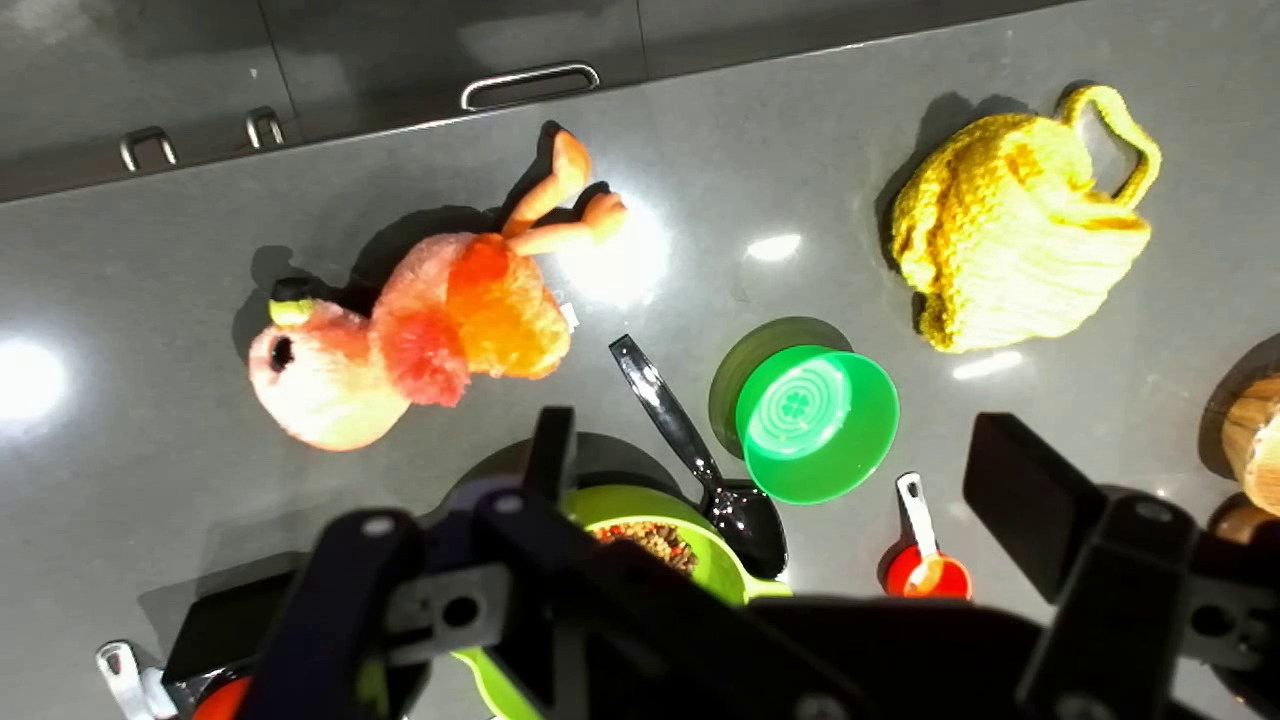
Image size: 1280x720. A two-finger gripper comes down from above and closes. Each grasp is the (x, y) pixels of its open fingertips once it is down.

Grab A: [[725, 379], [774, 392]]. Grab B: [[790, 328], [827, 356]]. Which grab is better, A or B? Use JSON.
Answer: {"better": "A", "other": "blocked"}

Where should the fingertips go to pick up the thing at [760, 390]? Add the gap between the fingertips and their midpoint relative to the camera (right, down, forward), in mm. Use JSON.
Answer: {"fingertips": [[742, 357], [775, 393]], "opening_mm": 42, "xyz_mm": [86, 10, 530]}

